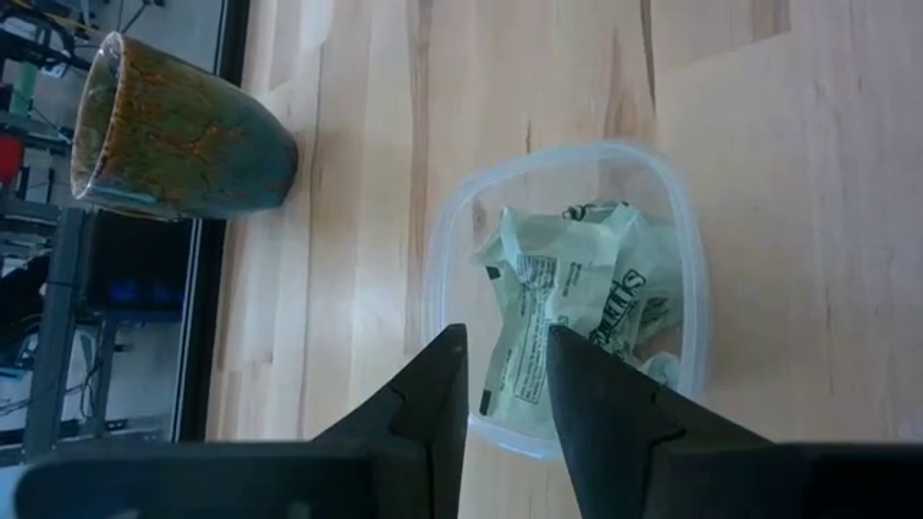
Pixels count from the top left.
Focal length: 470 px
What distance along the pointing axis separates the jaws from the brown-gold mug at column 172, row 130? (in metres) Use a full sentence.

Ignoring sideways offset, the brown-gold mug at column 172, row 130 is ahead of the fingertips along the gripper's pointing direction by 0.167 m.

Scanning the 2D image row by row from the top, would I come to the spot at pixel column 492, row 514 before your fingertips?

No.

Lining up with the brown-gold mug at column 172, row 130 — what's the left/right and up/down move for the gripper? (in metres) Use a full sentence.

To line the gripper up with the brown-gold mug at column 172, row 130, it should move 0.172 m to the left and 0.038 m up.

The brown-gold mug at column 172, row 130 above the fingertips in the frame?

Yes.

